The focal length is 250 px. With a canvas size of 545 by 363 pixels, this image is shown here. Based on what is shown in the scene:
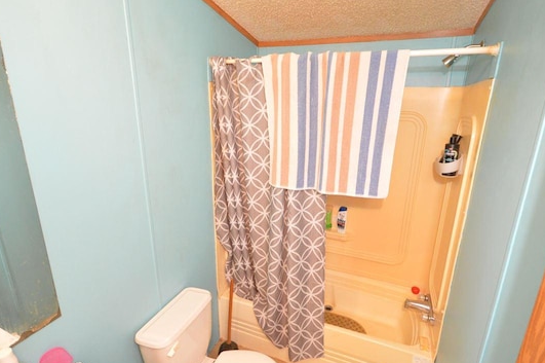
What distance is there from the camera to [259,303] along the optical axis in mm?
1704

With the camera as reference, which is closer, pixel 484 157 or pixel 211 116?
pixel 484 157

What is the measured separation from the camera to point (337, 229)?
2.13 meters

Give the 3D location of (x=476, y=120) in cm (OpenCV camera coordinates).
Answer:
(98, -29, 120)

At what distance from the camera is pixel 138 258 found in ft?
3.61

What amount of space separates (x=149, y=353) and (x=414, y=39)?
7.71 feet

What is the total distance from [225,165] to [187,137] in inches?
11.3

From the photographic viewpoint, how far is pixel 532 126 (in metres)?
0.70

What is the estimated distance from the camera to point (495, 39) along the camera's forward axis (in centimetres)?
110

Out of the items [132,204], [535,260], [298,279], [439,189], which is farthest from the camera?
[439,189]

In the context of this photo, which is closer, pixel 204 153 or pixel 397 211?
pixel 204 153

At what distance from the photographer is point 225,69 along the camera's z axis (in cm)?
141

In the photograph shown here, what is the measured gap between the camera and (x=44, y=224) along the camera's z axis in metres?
0.77

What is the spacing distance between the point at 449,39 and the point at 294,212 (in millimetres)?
1513

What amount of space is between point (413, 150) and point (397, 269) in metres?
0.97

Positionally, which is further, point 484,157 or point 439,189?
point 439,189

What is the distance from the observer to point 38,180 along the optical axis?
742 mm

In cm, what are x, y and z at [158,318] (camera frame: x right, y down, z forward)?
(-55, 66, 118)

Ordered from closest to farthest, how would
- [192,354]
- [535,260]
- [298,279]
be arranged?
[535,260] < [192,354] < [298,279]

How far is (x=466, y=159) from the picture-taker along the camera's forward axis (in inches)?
50.8

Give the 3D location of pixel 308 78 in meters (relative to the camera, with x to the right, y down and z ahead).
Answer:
(0.18, -0.51, 1.25)

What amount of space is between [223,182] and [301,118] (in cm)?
66

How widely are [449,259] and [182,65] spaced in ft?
5.66
